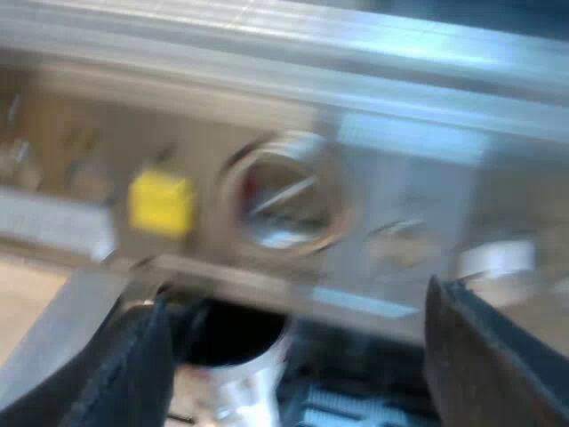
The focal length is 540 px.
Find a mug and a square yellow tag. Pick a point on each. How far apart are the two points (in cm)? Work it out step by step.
Mug: at (238, 373), depth ≈ 31.0 cm
Square yellow tag: at (161, 201), depth ≈ 20.5 cm
Difference across the image ≈ 9.5 cm
Depth difference = 31.0 − 20.5 = 10.5 cm
Distance = √(difference across the image² + depth difference²) = √(9.5² + 10.5²) = 14.2 cm
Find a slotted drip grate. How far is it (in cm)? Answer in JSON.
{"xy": [351, 409], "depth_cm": 40.6}
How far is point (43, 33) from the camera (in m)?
0.226
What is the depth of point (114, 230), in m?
0.223
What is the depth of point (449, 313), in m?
0.112
